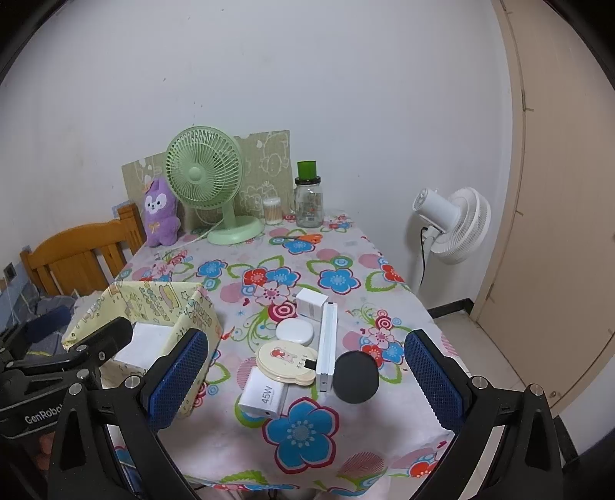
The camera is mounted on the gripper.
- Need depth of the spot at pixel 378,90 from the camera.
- I'd say 60 centimetres.
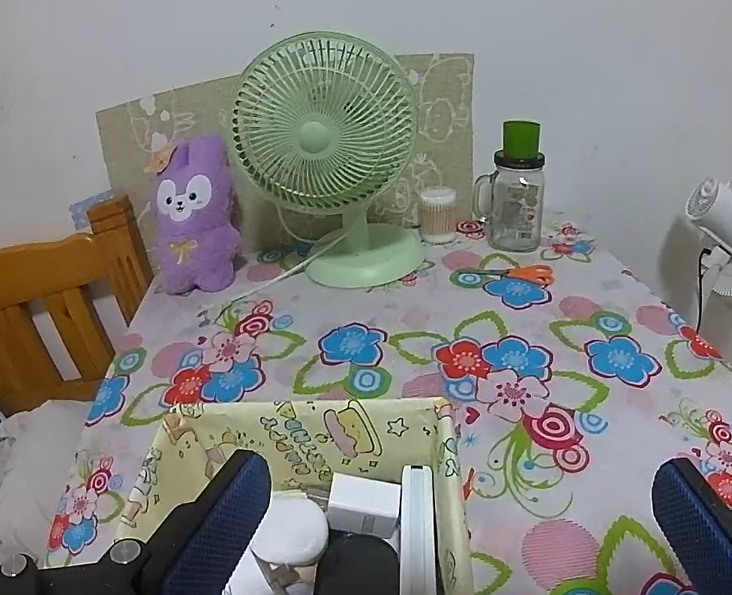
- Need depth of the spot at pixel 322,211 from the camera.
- I'd say 55 centimetres.
